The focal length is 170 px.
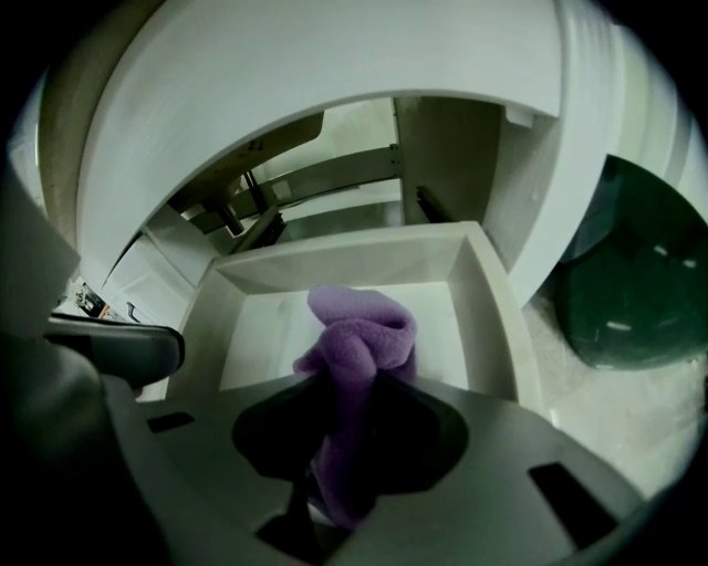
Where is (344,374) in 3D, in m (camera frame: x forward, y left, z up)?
(0.087, 0.007, -0.050)

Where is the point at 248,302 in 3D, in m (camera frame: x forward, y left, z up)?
(0.176, 0.127, -0.020)

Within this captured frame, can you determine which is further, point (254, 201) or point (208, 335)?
point (254, 201)

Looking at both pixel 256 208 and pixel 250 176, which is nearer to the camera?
pixel 250 176

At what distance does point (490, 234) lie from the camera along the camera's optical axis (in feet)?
0.35

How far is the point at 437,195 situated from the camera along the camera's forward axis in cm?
19.8

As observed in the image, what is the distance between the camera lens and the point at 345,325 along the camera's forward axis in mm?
96

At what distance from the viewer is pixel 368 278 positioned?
0.470ft

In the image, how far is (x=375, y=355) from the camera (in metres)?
0.09

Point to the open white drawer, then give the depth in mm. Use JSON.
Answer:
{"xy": [487, 300], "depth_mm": 78}

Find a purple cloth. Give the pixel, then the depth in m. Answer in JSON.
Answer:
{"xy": [360, 337], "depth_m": 0.094}

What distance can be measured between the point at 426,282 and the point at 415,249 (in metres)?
0.04

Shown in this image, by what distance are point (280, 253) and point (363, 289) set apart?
0.08 m

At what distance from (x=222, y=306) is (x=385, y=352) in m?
0.17

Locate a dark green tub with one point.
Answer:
[631,289]

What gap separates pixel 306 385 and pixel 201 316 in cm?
13.3

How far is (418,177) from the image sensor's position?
0.845ft

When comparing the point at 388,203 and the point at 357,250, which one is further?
the point at 388,203

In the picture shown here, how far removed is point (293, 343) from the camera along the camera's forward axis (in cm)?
14.0

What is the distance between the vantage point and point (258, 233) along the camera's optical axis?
0.809 ft
